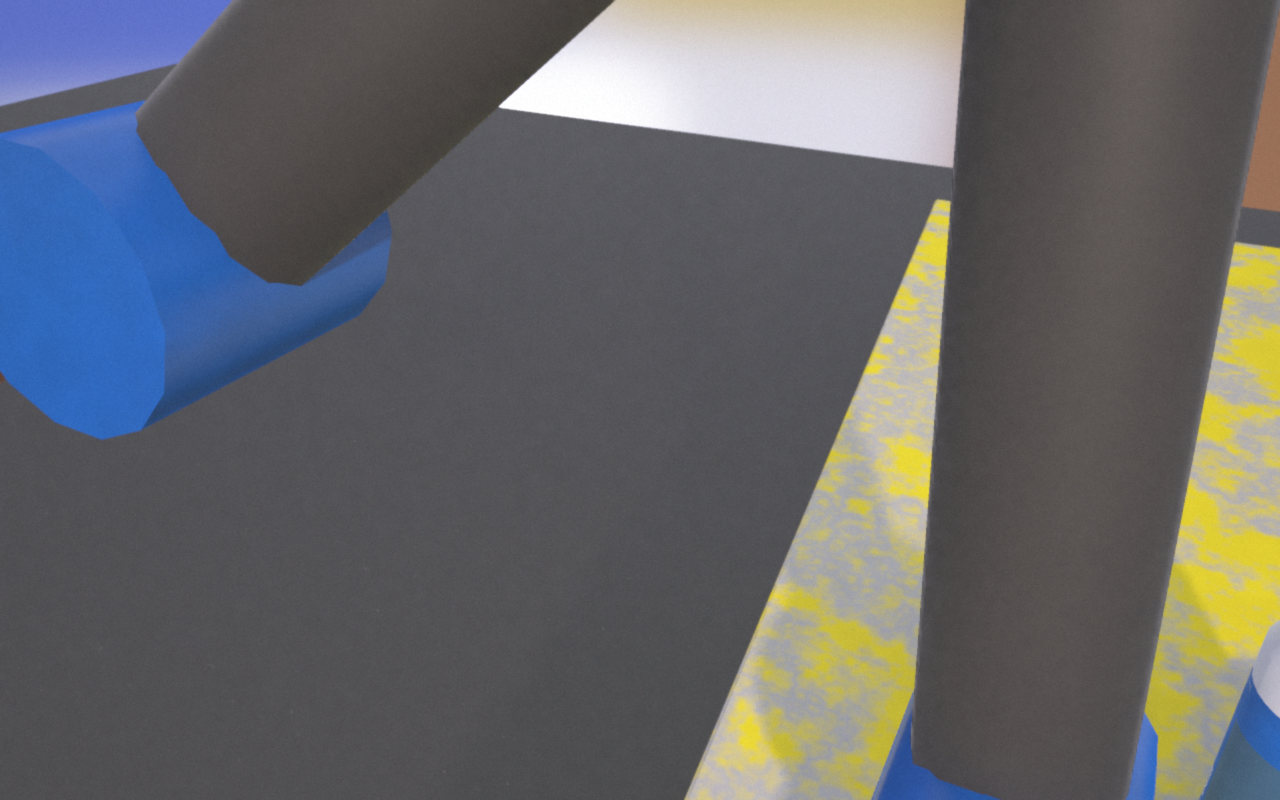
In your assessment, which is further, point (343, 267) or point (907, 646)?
point (907, 646)

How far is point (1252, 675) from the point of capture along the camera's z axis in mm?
381

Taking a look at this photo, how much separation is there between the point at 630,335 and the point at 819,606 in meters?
2.36

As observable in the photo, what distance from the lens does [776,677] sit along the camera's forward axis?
1.634 feet

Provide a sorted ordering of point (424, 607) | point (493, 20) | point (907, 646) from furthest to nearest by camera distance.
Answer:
1. point (424, 607)
2. point (907, 646)
3. point (493, 20)

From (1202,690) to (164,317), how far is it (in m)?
0.48

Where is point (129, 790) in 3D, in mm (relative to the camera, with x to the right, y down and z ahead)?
(-704, 539, 1490)

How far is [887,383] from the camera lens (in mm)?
770

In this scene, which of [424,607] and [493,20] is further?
[424,607]

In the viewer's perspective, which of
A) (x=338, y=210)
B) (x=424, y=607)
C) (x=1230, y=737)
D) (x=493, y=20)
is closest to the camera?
(x=493, y=20)

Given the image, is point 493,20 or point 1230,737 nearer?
point 493,20

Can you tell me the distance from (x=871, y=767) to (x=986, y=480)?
10.10 inches

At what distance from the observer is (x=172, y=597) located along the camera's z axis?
185.4 cm

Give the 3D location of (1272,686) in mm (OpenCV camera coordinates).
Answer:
(214, 97, 365)

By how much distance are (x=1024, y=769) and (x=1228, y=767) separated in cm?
18.1

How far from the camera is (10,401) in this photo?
2427mm

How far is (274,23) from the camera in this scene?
224 millimetres

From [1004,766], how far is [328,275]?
8.25 inches

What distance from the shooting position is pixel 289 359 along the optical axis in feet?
8.77

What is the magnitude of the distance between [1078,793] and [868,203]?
12.819 ft

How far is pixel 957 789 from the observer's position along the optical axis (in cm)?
27.3

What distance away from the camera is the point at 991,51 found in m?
0.20

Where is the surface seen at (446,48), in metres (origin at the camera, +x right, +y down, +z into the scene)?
(-0.039, -0.071, 0.219)
